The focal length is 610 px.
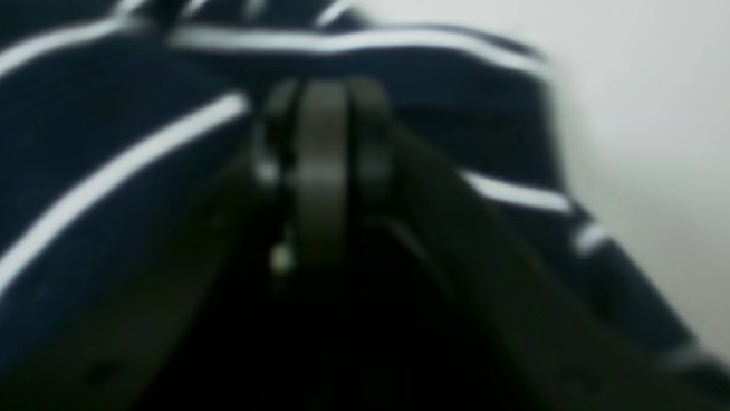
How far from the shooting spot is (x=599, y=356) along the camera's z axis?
62 mm

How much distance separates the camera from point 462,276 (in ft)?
0.235

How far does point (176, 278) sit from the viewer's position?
0.235 feet

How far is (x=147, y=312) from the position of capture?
0.216ft
